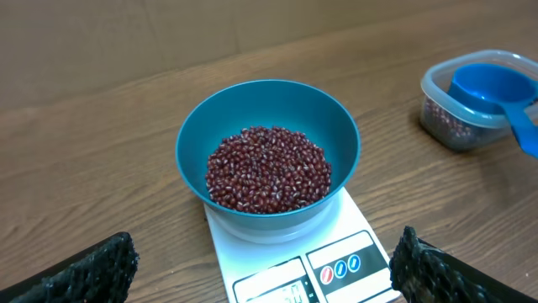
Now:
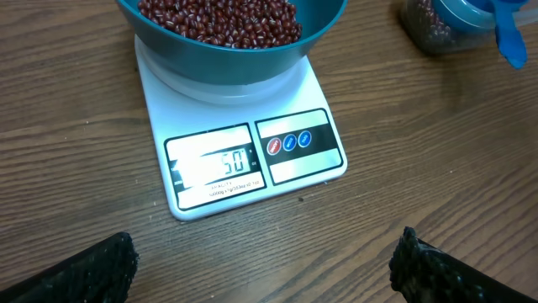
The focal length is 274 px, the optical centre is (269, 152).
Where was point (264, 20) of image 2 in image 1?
[299, 167]
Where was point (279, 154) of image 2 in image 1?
[332, 282]
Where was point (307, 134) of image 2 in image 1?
[355, 258]
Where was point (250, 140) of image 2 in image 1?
[305, 273]
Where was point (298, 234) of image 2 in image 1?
out of view
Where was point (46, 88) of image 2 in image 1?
[143, 247]
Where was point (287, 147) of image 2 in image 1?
[338, 274]
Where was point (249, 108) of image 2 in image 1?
[299, 242]
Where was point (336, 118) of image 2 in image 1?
[381, 234]
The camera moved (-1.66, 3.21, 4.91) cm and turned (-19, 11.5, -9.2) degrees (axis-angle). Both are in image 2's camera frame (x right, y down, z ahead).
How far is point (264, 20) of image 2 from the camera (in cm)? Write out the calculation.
Same point in image 1: (299, 167)
Lens distortion: small
Corrected for the turn = (299, 167) rotated by (19, -11.5, 9.2) degrees = (248, 75)
Parallax in y = 75 - 20 = 55 px
Pixels from centre = 75 - 152 = -77 px
Depth = (focal length · move down - pixels from centre · move ahead) / parallax = (274 · 3.21 - (-77) · 4.91) / 55 = (879.54 - (-378.07)) / 55 = 1257.61 / 55 = 22.9 cm
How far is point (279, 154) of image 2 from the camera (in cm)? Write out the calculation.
Same point in image 1: (332, 282)
Lens distortion: small
Corrected for the turn = (332, 282) rotated by (19, -11.5, 9.2) degrees = (260, 185)
Parallax in y = 185 - 154 = 31 px
Pixels from centre = 185 - 152 = 33 px
Depth = (focal length · move down - pixels from centre · move ahead) / parallax = (274 · 3.21 - 33 · 4.91) / 31 = (879.54 - 162.03) / 31 = 717.51 / 31 = 23.1 cm
